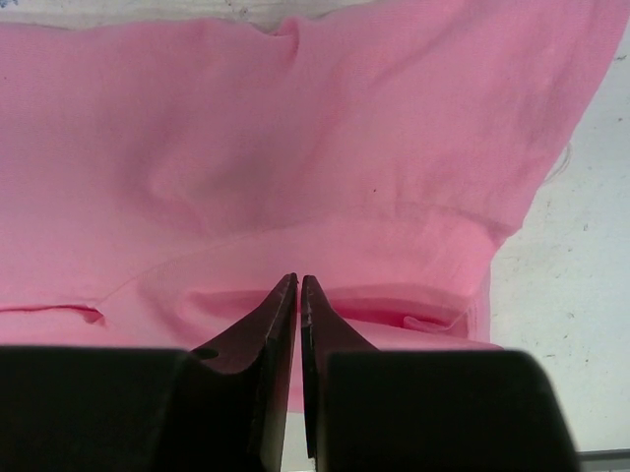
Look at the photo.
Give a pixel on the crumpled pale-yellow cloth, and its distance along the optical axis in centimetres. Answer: This image doesn't seem to have a crumpled pale-yellow cloth in it.
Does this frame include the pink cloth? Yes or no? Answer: Yes
